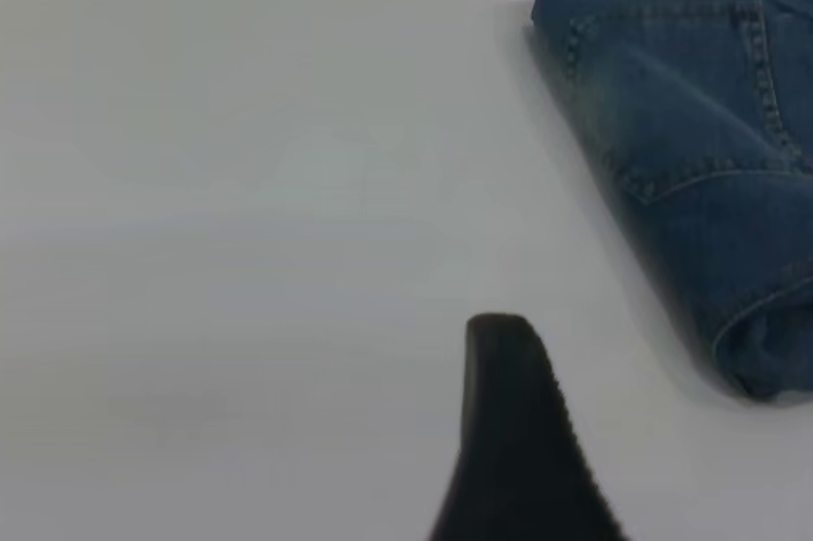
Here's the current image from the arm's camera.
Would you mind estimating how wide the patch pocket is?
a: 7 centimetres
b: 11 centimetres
b
